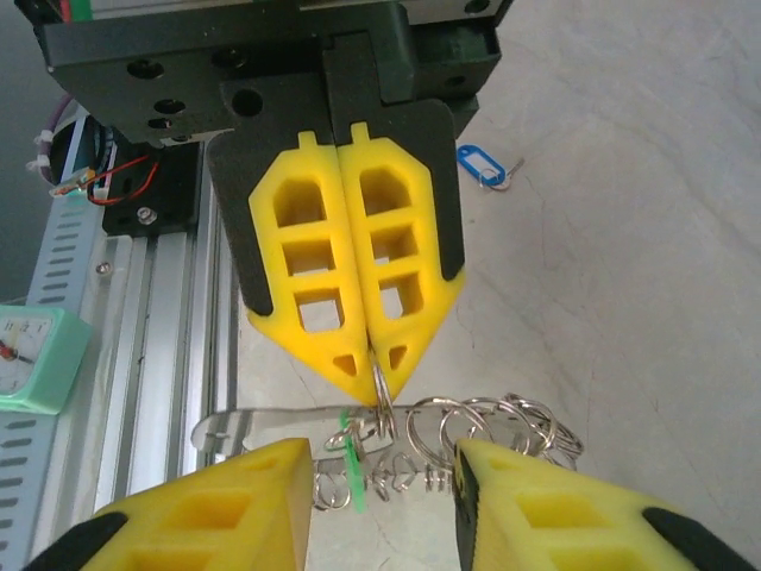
### What distance lies between the small blue-headed key at pixel 478,164 and the tips of the gripper? Measure in centimetres. Digits only.
32.7

